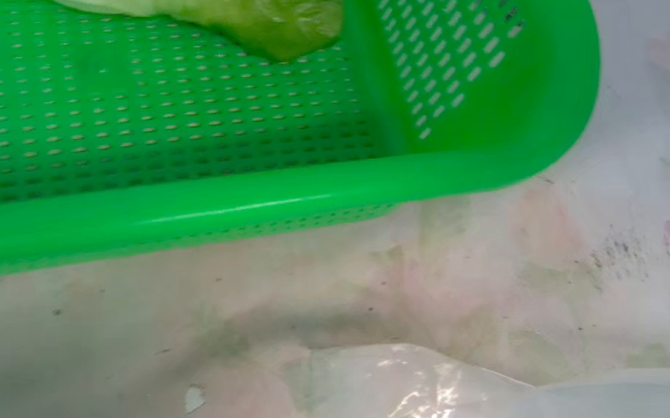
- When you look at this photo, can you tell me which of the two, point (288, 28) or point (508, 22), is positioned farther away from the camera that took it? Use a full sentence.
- Of point (288, 28) and point (508, 22), the more remote from the camera is point (288, 28).
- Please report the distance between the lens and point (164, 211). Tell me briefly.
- The photo places point (164, 211) at a depth of 140 millimetres.
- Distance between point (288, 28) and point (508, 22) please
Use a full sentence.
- The real-world distance between point (288, 28) and point (508, 22) is approximately 98 millimetres.
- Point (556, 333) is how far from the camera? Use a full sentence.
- The estimated depth of point (556, 333) from the camera is 279 millimetres.
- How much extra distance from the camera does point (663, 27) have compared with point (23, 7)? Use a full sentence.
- From the camera, point (663, 27) is more distant than point (23, 7) by 146 millimetres.
